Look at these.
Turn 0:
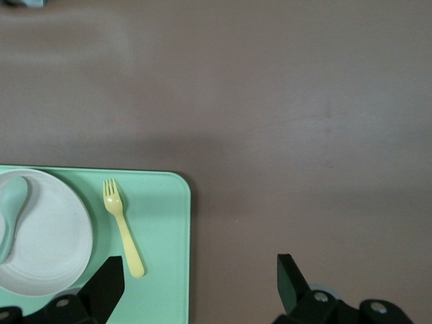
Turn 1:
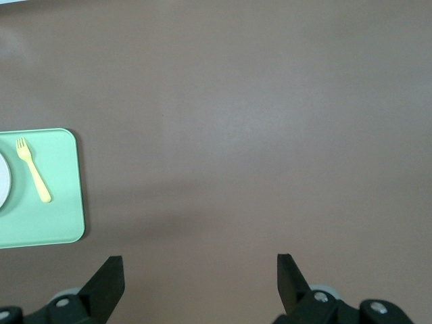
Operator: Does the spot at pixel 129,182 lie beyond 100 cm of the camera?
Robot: No
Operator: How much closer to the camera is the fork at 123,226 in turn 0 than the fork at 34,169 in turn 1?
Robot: 19.9 cm
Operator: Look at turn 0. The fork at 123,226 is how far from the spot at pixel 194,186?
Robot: 12.7 cm
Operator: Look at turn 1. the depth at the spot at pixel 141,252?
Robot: 62.2 cm
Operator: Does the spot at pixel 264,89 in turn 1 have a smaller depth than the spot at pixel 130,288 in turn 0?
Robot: No
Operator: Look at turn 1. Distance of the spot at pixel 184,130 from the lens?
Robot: 61.1 cm
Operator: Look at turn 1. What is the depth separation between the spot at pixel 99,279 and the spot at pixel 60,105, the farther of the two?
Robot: 47.6 cm
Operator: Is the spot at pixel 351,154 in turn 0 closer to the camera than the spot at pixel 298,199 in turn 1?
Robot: Yes
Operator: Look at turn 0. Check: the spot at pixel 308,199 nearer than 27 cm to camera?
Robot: No
